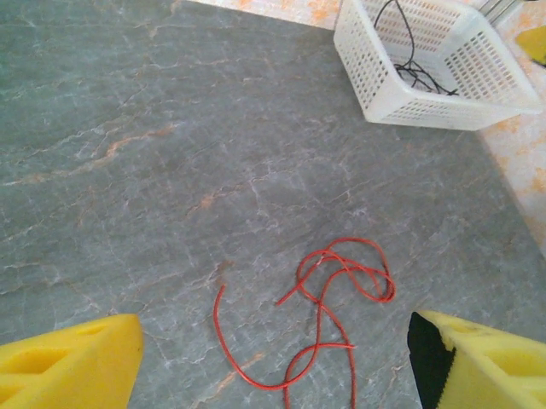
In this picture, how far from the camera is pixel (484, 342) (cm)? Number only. 7.1
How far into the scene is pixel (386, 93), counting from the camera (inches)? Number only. 18.4
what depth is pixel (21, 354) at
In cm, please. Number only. 7.1
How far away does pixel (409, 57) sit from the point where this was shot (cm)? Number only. 67.3
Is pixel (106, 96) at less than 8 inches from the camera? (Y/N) N
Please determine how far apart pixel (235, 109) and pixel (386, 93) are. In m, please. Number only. 0.211
